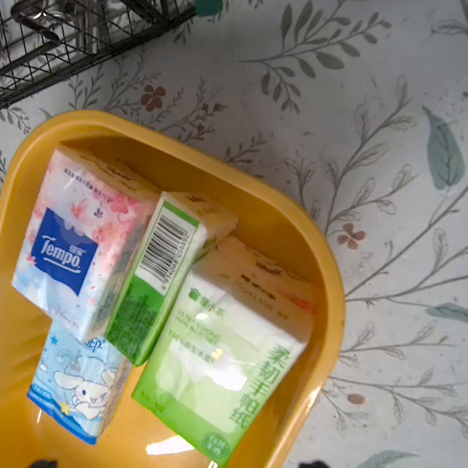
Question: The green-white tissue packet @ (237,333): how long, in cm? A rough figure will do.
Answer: ~7cm

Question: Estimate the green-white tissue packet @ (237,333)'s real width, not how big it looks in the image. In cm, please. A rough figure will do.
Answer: ~5cm

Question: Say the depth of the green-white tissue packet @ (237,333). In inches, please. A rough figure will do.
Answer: ~6in

